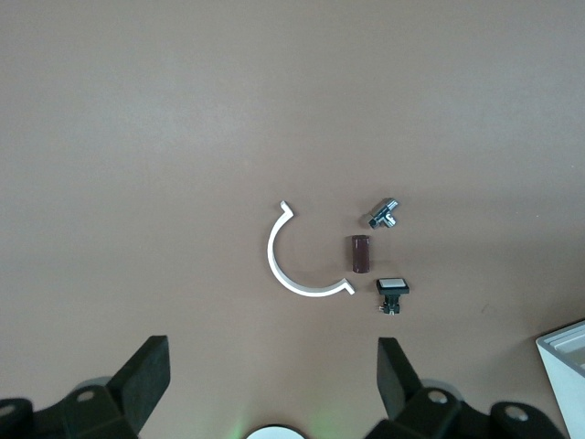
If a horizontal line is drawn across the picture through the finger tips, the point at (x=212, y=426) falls below it.
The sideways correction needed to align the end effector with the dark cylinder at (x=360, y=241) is 118 millimetres to the right.
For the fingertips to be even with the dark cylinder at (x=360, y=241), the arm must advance 430 millimetres.
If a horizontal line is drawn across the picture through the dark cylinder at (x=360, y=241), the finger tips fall below it.
